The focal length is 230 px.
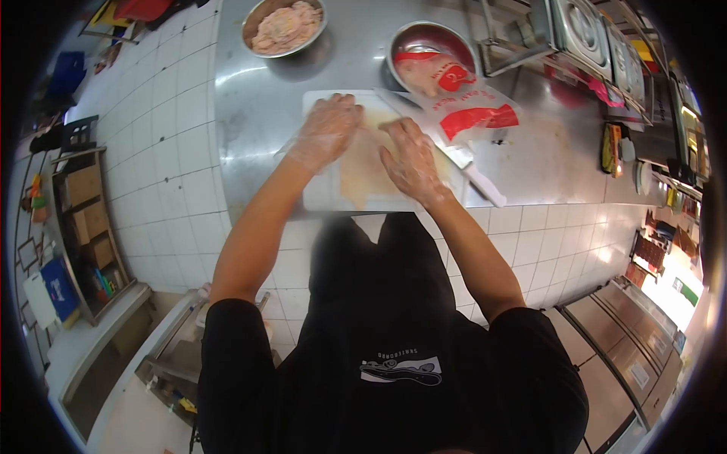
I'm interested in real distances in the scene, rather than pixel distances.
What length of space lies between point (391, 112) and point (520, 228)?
1.58 meters

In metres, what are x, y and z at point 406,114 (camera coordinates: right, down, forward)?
(0.084, -0.231, 0.410)

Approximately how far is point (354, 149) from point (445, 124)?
0.667 feet

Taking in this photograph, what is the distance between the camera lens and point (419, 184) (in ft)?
1.14

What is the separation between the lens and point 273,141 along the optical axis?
0.44 m

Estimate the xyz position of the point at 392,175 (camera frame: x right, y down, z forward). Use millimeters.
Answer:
(47, -92, 366)

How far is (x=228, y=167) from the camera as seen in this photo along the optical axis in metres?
0.45

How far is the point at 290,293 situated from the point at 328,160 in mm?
1479

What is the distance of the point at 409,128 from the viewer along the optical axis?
1.136ft

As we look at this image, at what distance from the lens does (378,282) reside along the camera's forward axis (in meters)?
1.06

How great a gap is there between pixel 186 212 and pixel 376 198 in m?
1.59

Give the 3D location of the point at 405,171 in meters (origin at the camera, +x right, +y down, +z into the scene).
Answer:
(0.066, -0.095, 0.351)

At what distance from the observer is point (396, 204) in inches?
18.51

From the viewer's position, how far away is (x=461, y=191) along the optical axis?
1.531ft

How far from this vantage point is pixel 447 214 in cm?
34.9

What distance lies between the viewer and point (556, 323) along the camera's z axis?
177.9 centimetres
